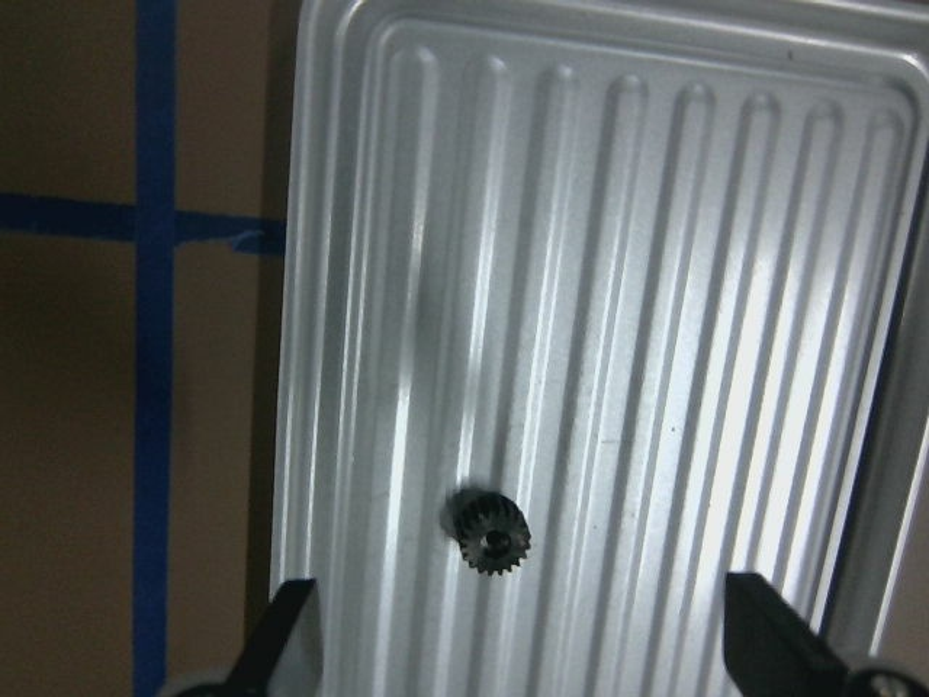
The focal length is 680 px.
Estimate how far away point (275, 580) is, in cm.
20.5
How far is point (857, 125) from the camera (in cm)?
20.2
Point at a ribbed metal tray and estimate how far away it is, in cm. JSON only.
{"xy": [598, 235], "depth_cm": 19.8}
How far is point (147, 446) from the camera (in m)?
0.20
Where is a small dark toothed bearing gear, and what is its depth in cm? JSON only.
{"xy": [491, 530], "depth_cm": 20.1}
